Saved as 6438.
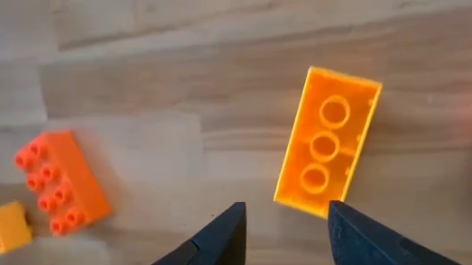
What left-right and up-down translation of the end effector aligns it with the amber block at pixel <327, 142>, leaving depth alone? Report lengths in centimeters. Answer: right 2.0 cm; up 1.7 cm
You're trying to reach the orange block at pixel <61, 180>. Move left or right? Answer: left
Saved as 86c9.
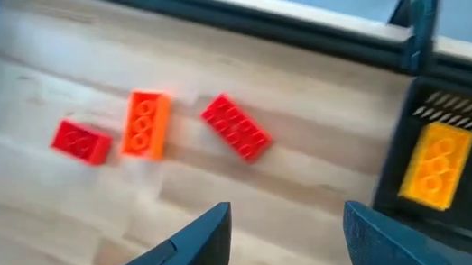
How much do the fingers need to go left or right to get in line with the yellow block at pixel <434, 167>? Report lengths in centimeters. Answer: right 13.1 cm
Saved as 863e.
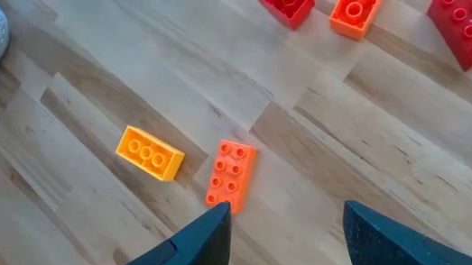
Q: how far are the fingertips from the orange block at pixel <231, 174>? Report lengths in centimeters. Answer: 16.9 cm
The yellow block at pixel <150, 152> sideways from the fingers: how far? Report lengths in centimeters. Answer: left 12.2 cm
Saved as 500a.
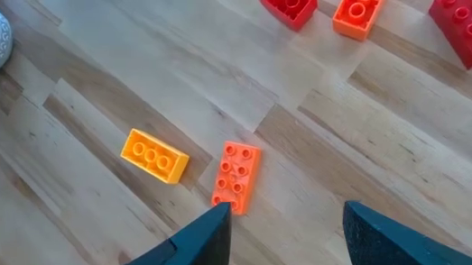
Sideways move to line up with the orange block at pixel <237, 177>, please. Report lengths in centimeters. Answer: left 3.3 cm
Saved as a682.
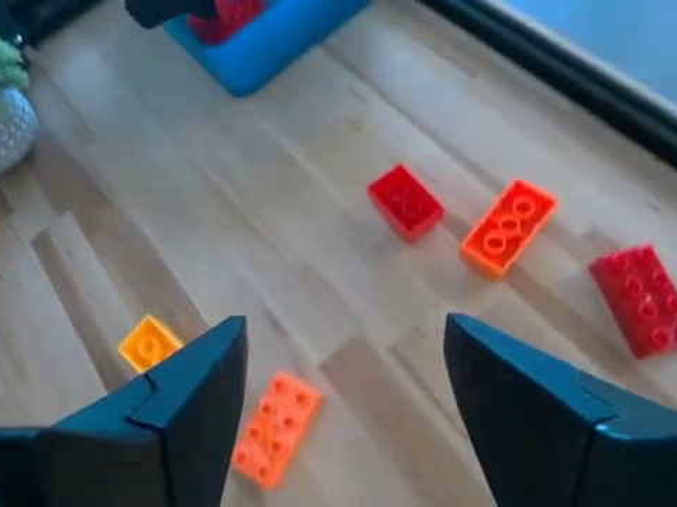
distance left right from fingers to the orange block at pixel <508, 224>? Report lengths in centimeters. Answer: right 12.3 cm
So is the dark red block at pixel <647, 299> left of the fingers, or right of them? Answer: right
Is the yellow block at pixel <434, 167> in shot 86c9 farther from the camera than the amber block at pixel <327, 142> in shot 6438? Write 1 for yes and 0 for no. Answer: 1
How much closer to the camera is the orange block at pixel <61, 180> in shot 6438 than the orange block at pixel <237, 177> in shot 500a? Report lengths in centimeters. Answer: 8.6 cm
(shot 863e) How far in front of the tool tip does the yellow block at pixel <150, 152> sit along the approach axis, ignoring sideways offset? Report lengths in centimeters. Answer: 18.0 cm
